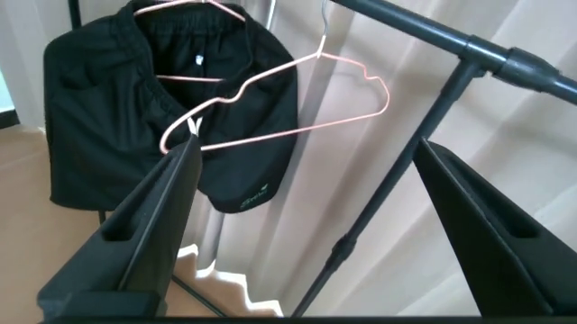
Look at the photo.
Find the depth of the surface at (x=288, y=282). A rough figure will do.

About 111 centimeters

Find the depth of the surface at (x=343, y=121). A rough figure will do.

About 60 centimeters

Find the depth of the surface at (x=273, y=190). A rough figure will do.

About 73 centimeters

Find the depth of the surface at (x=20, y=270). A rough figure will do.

About 106 centimeters

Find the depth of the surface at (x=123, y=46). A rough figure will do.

About 43 centimeters

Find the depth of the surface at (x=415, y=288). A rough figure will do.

About 73 centimeters

